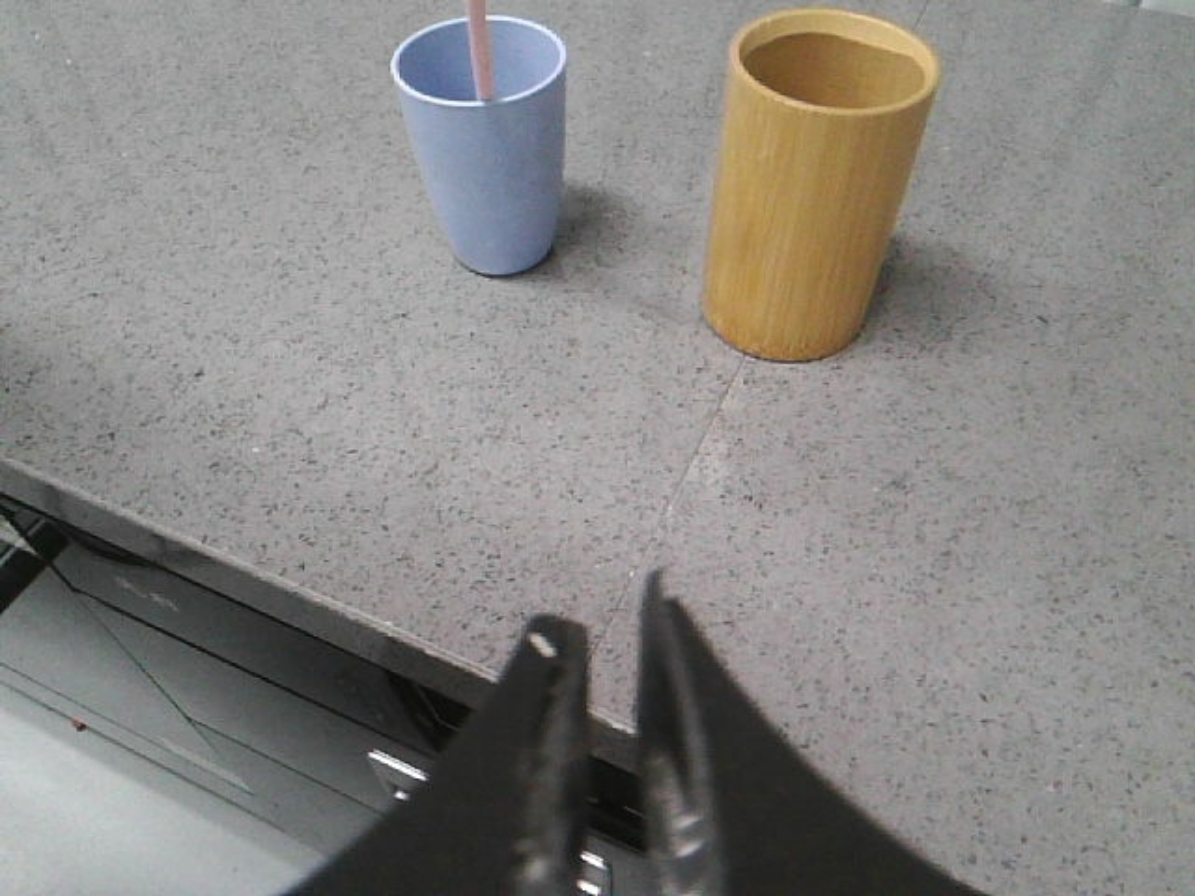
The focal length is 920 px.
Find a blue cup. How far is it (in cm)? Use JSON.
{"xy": [492, 157], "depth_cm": 41.3}
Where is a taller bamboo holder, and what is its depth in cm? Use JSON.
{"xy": [831, 88], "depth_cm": 40.8}
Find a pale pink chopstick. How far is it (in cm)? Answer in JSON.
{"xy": [482, 42], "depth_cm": 38.6}
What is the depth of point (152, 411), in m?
0.42
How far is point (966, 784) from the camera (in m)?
0.31
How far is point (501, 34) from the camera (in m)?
0.44
